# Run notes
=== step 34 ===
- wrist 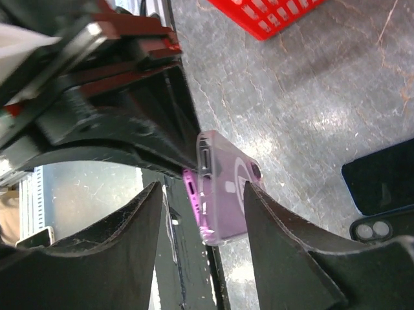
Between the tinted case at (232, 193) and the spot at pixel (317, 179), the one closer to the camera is the tinted case at (232, 193).
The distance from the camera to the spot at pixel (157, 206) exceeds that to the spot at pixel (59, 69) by 3.3 centimetres.
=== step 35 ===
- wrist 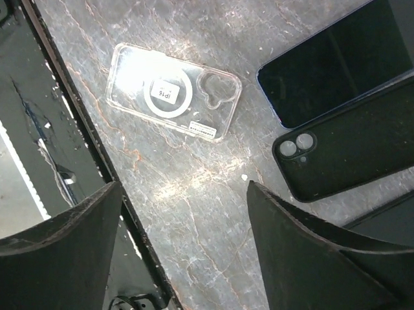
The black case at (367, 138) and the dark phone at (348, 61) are 7.5 centimetres apart.
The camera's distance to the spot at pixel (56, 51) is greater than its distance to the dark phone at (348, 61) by 7.6 centimetres.
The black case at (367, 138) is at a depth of 27.7 centimetres.
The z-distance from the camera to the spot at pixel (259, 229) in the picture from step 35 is 12.7 centimetres.
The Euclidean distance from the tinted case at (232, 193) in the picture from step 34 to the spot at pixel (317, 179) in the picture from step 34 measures 22.3 centimetres.
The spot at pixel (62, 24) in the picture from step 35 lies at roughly 32.6 centimetres from the camera.
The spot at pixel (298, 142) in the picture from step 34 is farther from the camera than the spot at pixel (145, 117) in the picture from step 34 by 26.4 centimetres.
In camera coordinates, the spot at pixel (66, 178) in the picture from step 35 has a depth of 36.9 centimetres.
